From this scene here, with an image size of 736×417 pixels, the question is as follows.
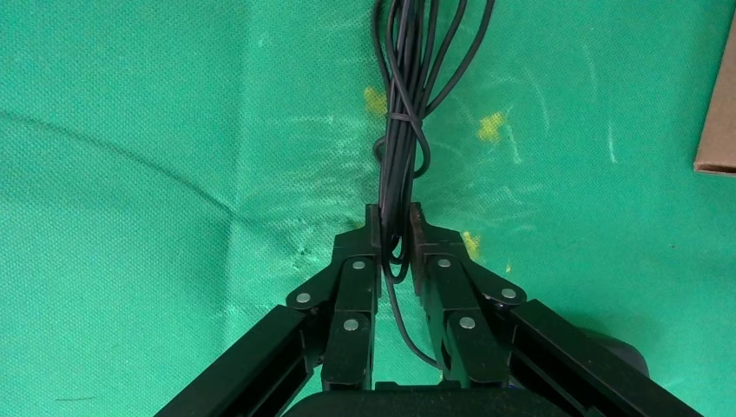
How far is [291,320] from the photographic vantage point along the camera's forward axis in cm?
9.2

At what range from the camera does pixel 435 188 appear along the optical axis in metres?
0.183

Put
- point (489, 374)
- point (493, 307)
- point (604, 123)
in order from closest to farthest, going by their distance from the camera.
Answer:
point (489, 374) → point (493, 307) → point (604, 123)

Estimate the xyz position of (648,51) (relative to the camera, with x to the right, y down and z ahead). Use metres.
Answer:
(0.142, -0.082, 0.191)

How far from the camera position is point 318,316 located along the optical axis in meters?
0.099

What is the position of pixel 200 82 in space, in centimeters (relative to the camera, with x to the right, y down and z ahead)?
(-6.8, -5.2, 15.2)

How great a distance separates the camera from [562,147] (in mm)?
193

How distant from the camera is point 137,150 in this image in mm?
153

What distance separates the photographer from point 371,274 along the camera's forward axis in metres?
0.110

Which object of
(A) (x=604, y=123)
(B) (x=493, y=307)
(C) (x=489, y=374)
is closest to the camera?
(C) (x=489, y=374)

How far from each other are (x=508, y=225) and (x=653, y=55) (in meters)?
0.115

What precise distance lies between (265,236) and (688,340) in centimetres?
27.5

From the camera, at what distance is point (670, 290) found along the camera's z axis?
231 mm

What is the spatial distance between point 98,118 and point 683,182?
294mm

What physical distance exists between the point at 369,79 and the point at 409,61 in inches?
1.28

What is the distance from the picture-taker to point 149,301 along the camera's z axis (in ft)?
0.551

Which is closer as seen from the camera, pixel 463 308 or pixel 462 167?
pixel 463 308

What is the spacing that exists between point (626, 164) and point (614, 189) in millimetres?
15

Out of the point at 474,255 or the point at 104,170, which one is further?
the point at 474,255

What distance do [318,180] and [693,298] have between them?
246mm

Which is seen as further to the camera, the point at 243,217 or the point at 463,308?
the point at 243,217

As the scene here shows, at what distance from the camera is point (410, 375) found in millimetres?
206

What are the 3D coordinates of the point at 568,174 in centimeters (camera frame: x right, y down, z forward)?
(10.4, -2.0, 19.7)
